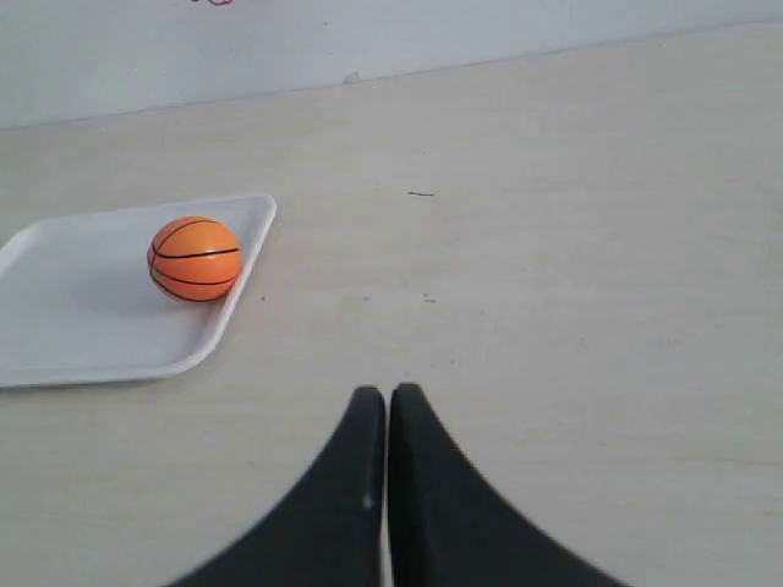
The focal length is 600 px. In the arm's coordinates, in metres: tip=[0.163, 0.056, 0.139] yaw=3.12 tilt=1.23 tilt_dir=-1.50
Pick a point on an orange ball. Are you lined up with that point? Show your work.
Orange ball: pixel (193, 257)
Spot straight below the gripper: below the picture
Gap right in the picture ≈ -0.162 m
Gap up in the picture ≈ 0.241 m
Picture right, in the arm's axes = (cos(yaw), sin(yaw)) = (cos(3.12), sin(3.12)) = (-1.000, 0.022)
Picture up, in the arm's axes = (-sin(yaw), cos(yaw)) = (-0.022, -1.000)
Move = gap right * picture right + gap up * picture up = -0.162 * (-1.000, 0.022) + 0.241 * (-0.022, -1.000) = (0.157, -0.245) m
Target = tip + move = (0.163, 0.056) + (0.157, -0.245) = (0.320, -0.189) m
Length of the move = sqrt(0.157^2 + (-0.245)^2) = 0.291 m
Lined up (within 0.02 m)? 0.291 >= 0.02, so no
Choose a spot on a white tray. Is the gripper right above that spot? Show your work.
White tray: pixel (74, 318)
Spot straight below the gripper: below the picture
Gap right in the picture ≈ -0.275 m
Gap up in the picture ≈ 0.246 m
Picture right, in the arm's axes = (cos(yaw), sin(yaw)) = (cos(3.12), sin(3.12)) = (-1.000, 0.022)
Picture up, in the arm's axes = (-sin(yaw), cos(yaw)) = (-0.022, -1.000)
Move = gap right * picture right + gap up * picture up = -0.275 * (-1.000, 0.022) + 0.246 * (-0.022, -1.000) = (0.270, -0.252) m
Target = tip + move = (0.163, 0.056) + (0.270, -0.252) = (0.433, -0.196) m
Length of the move = sqrt(0.270^2 + (-0.252)^2) = 0.369 m
Lined up (within 0.02 m)? 0.369 >= 0.02, so no
